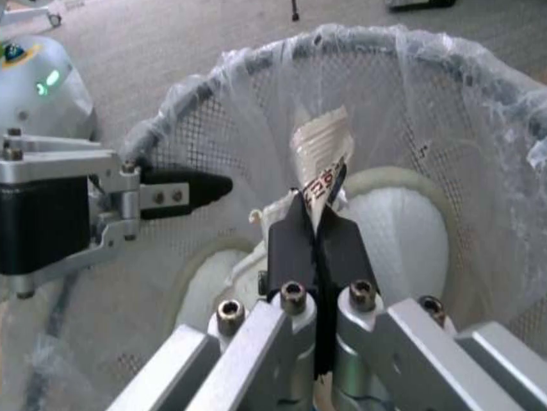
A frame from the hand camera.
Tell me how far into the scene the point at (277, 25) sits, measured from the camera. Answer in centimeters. 130.1cm
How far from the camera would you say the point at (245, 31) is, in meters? 1.332m
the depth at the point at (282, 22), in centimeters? 131.9cm
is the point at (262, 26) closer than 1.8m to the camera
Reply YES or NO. YES
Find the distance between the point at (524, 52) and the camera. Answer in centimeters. 80.9cm
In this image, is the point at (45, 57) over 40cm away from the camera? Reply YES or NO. YES
